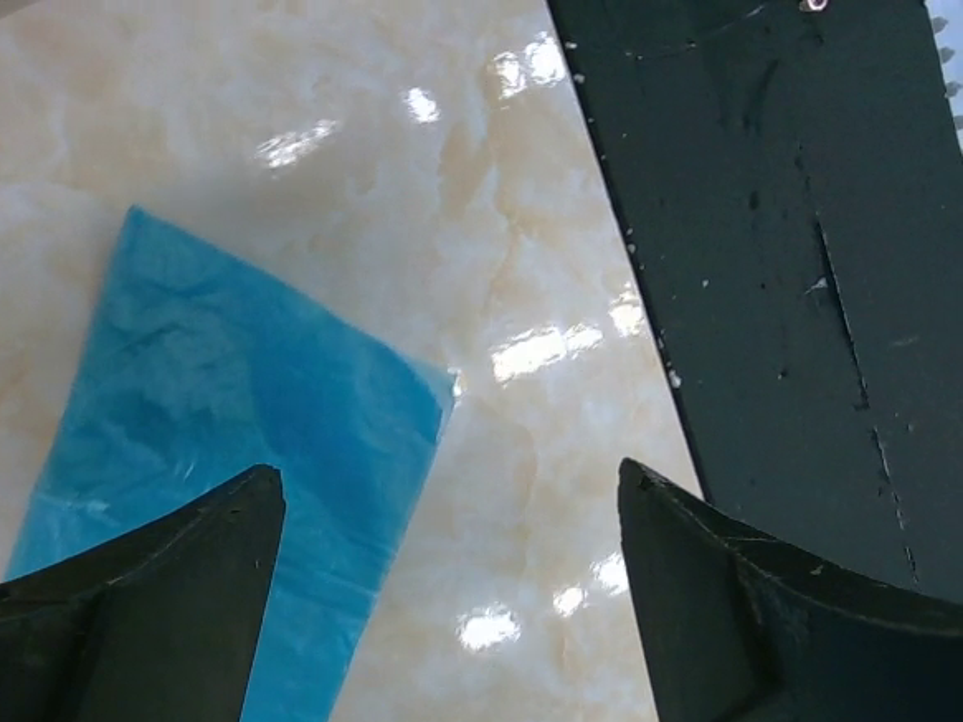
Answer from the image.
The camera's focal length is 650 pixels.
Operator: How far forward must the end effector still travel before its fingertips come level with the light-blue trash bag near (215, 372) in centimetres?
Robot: 5.5 centimetres
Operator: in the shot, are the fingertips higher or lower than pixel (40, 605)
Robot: Higher
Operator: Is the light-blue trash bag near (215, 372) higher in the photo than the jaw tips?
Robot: Yes
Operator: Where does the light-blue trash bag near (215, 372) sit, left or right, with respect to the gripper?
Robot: Left
